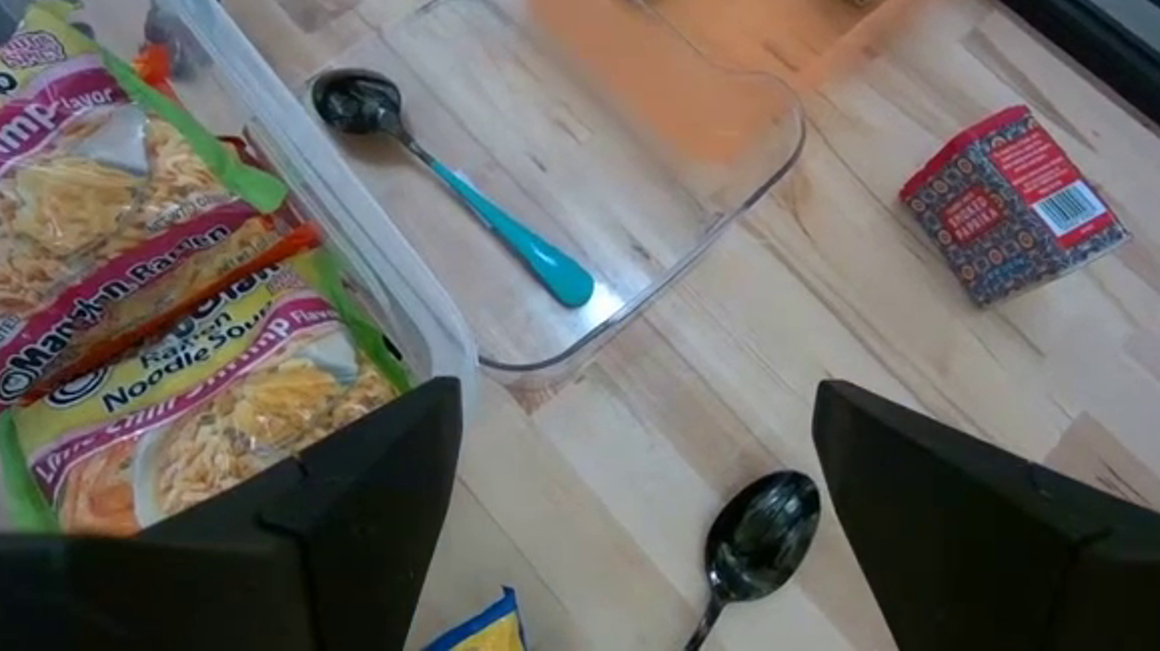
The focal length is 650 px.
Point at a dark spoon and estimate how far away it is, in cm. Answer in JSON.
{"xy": [760, 533], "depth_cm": 28.5}
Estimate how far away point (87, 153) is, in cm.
23.5
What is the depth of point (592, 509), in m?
0.311
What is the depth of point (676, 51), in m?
0.399
